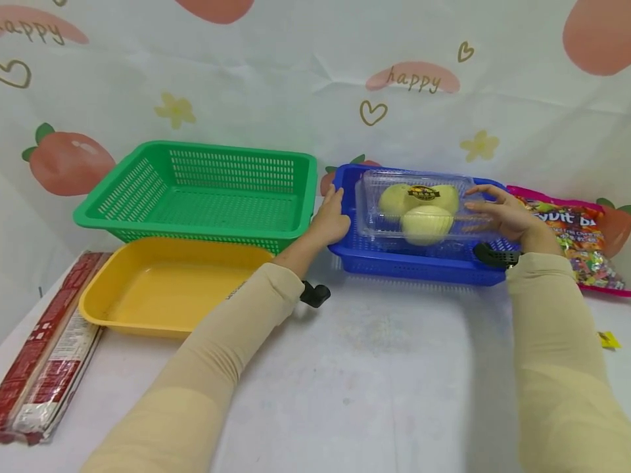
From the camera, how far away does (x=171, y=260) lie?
20.98 inches

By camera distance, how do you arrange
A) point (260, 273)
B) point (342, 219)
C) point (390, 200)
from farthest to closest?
point (390, 200)
point (342, 219)
point (260, 273)

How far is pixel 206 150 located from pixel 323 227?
13.61 inches

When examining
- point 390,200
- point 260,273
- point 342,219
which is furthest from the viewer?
point 390,200

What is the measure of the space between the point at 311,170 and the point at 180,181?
29.5 cm

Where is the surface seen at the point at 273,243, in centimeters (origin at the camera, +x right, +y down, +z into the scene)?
(-6.9, 1.3, 51.7)

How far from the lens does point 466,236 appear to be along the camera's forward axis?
49.6cm

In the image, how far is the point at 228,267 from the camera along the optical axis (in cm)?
54.4

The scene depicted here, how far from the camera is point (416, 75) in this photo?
0.50 m

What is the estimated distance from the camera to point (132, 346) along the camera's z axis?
448 millimetres

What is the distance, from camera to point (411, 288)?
1.746ft

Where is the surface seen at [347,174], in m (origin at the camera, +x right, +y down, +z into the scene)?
(0.062, -0.133, 0.590)

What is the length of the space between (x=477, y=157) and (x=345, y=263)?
1.242 ft

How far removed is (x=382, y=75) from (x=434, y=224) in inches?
11.39

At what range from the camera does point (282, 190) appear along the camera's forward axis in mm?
694

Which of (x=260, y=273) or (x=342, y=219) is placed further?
(x=342, y=219)

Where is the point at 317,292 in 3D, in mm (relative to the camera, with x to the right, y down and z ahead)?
(3, 90, 443)

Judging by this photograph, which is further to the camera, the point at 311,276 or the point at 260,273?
the point at 311,276

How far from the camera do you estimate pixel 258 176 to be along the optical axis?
0.68 m

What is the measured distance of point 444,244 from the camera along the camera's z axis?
526 millimetres

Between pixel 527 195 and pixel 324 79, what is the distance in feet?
1.69

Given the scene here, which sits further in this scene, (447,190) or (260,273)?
(447,190)

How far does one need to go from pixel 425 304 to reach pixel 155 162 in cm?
59.9
